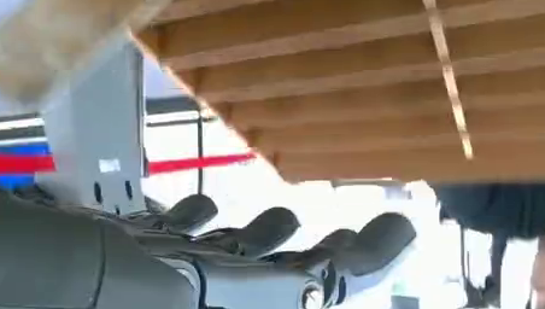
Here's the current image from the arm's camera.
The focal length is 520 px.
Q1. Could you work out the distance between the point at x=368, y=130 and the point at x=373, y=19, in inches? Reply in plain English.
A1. The vector from the point at x=368, y=130 to the point at x=373, y=19 has a length of 3.0in.

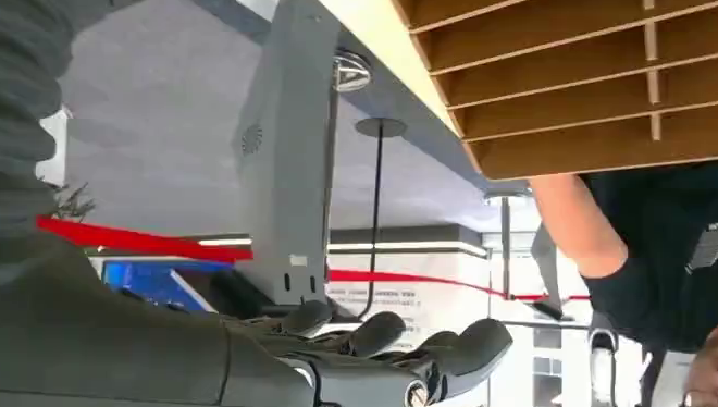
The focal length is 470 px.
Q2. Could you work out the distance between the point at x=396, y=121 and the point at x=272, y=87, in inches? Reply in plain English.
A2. The vector from the point at x=396, y=121 to the point at x=272, y=87 has a length of 48.0in.

